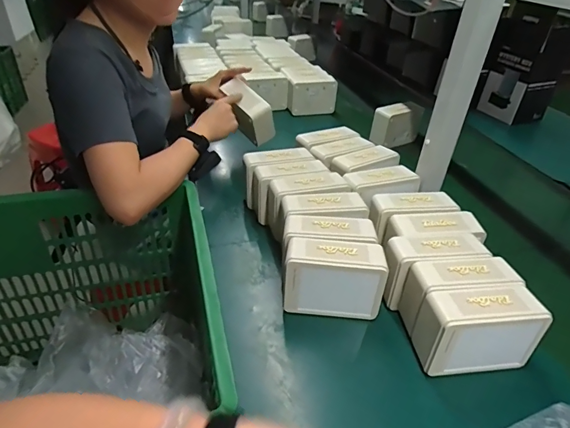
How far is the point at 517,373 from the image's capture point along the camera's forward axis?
0.517m

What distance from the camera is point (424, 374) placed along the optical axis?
503 mm

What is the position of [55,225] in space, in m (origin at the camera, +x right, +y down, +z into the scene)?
(-0.410, 0.021, 0.693)

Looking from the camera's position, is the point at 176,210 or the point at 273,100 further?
the point at 273,100

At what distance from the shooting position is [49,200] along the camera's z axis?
0.666m

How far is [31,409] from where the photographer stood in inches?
10.88

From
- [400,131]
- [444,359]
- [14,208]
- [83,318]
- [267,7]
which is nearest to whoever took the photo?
[444,359]

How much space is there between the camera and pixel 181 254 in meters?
0.821

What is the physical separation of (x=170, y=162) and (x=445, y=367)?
52.6 centimetres

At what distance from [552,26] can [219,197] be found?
0.970m

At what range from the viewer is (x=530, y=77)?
1105mm

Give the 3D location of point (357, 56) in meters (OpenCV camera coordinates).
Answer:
(0.315, -0.683, 1.677)

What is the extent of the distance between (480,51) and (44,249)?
0.805 m

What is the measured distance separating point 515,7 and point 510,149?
0.396 metres

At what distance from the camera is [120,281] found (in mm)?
808

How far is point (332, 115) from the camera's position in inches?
46.37

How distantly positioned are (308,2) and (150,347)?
6.968 feet

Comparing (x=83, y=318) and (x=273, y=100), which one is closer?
(x=83, y=318)

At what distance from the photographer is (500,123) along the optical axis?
120.4cm

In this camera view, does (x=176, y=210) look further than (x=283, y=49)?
No

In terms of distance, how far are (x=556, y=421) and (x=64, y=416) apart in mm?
509

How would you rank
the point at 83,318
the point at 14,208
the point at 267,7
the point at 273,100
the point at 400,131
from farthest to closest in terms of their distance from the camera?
1. the point at 267,7
2. the point at 273,100
3. the point at 400,131
4. the point at 83,318
5. the point at 14,208

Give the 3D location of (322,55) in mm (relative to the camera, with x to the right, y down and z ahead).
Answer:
(221, -930, 2277)
